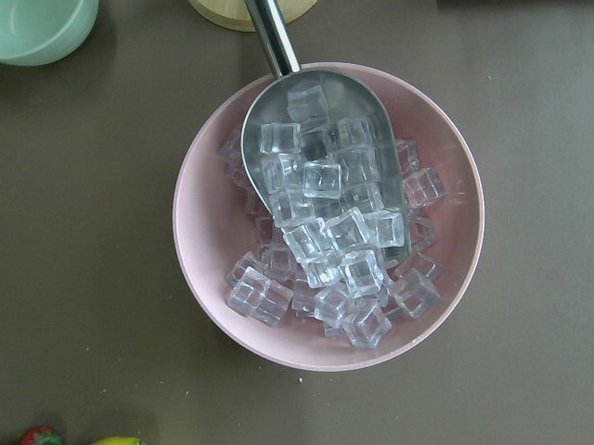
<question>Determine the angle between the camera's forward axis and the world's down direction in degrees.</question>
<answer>6</answer>
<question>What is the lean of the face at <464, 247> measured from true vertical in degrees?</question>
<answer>11</answer>
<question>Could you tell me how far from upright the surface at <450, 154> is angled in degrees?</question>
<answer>14</answer>
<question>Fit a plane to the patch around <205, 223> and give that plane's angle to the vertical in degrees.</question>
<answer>16</answer>
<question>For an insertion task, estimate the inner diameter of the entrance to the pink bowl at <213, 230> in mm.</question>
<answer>190</answer>
